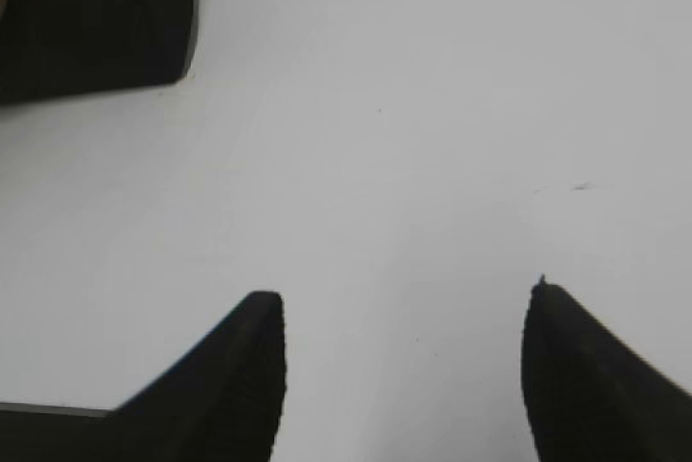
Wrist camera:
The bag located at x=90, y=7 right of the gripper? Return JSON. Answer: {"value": false}
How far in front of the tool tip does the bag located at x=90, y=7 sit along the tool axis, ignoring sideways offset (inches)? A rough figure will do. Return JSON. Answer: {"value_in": 12}
